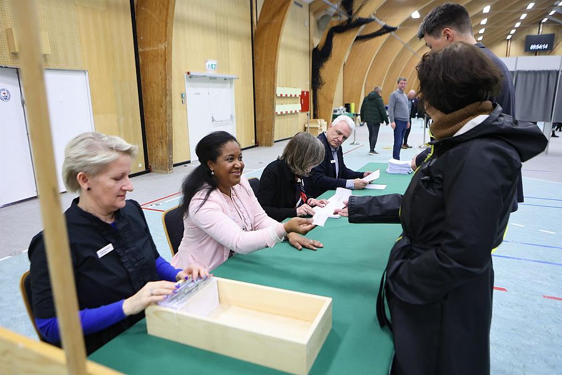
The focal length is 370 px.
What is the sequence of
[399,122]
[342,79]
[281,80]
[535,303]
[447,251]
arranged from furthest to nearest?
[342,79]
[281,80]
[399,122]
[535,303]
[447,251]

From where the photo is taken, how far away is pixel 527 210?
4480 millimetres

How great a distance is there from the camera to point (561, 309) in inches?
95.2

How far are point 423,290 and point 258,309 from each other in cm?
54

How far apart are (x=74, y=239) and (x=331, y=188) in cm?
228

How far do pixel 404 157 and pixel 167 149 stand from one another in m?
5.00

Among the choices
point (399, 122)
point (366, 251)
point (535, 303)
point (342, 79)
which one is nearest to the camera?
point (366, 251)

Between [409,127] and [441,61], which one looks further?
[409,127]

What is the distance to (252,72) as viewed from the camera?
32.7 ft

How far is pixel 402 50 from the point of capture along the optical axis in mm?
20391

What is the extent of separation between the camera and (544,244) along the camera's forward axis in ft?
11.3

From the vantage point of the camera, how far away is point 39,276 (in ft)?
3.68

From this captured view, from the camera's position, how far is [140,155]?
679 cm

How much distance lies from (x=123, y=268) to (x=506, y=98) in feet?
5.98

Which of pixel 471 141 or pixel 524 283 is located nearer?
pixel 471 141

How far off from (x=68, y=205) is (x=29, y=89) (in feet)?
16.5

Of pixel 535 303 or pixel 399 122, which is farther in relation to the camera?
pixel 399 122

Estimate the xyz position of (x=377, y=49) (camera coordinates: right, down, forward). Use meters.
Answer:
(3.79, -5.41, 14.40)

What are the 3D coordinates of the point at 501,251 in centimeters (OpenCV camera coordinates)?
(202, 59, 337)

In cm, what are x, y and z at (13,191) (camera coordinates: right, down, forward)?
(-362, 5, 496)

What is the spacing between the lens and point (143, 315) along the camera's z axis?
1.33 meters

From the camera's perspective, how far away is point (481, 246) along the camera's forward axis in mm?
941

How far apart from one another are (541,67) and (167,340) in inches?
390
